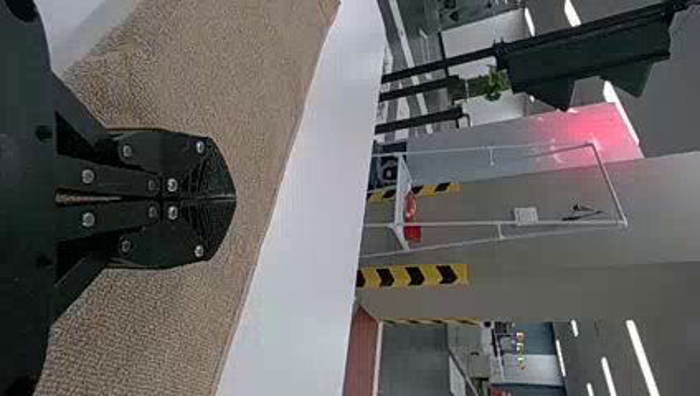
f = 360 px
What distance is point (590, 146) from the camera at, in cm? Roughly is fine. 207 centimeters
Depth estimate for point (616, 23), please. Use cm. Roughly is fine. 172 centimeters
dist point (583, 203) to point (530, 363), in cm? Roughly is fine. 1309 centimeters
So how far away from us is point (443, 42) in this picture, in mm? 9826 millimeters
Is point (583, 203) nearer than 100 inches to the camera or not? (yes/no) yes
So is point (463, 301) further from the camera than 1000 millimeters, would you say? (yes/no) yes
